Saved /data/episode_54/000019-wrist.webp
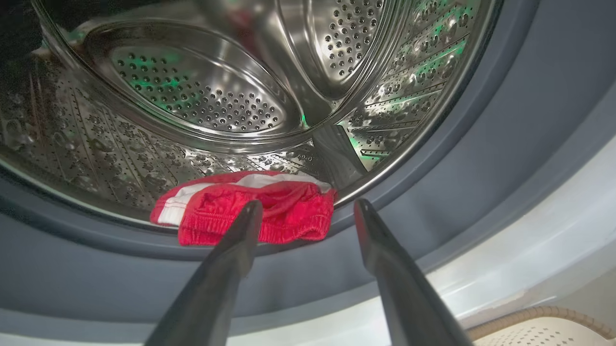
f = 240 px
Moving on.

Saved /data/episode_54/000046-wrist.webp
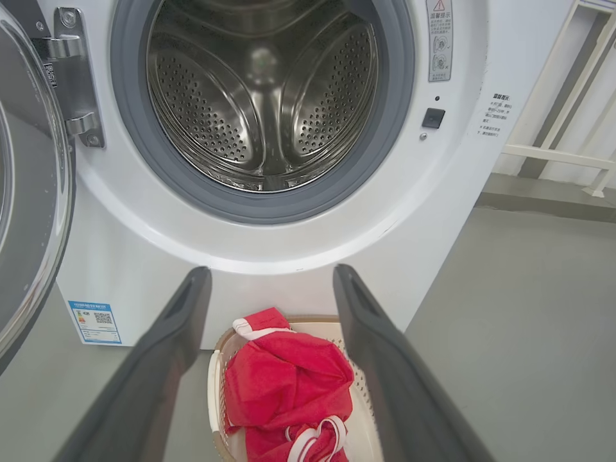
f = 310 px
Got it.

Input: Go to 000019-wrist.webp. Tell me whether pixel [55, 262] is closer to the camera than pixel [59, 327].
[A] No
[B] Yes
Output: [A] No
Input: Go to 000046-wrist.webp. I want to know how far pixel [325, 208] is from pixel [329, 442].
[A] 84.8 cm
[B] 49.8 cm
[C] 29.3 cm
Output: [C] 29.3 cm
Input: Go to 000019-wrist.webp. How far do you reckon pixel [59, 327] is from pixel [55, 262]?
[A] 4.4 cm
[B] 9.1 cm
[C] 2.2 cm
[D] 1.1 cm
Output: [A] 4.4 cm
